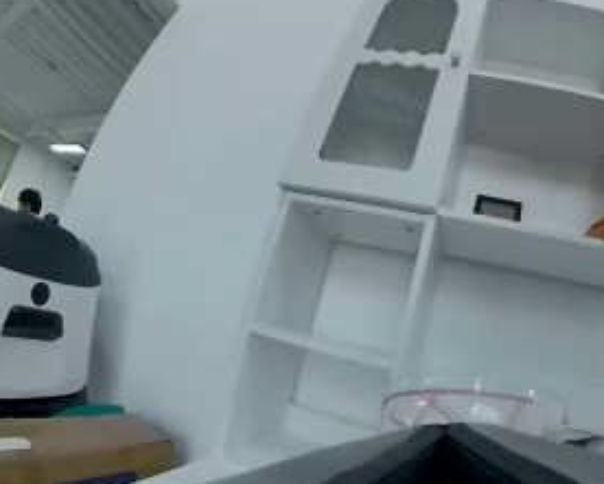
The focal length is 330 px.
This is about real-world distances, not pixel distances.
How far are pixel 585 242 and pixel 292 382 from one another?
0.68 m

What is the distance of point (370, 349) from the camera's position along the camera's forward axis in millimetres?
729

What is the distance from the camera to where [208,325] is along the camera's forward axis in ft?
3.10

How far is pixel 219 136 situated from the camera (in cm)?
116.0

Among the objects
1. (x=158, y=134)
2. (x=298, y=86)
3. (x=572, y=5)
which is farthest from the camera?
(x=158, y=134)

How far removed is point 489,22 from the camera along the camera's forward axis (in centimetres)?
70.3

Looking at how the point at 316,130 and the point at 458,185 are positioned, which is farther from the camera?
the point at 458,185

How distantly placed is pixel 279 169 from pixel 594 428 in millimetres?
1055

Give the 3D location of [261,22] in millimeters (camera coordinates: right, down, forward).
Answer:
(-221, -897, 1324)

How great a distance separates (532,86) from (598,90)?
40.8 cm

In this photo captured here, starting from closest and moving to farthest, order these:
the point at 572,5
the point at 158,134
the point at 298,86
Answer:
the point at 572,5, the point at 298,86, the point at 158,134

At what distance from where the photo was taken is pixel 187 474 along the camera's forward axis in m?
0.52

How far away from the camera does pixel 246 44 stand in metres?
1.30

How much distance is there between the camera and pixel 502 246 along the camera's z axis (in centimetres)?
53.1

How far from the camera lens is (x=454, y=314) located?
2.189 ft

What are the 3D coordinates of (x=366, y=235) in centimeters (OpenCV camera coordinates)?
(13.5, -1.5, 70.7)

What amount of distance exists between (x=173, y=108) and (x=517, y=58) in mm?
1255

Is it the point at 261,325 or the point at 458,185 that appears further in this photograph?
the point at 458,185

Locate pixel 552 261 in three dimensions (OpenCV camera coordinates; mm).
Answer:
(467, 33, 503)

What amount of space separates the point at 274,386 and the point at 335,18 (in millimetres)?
1222

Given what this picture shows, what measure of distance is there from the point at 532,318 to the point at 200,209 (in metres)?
0.99

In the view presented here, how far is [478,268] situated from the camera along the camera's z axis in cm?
67.1

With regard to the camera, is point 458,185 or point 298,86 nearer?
point 458,185
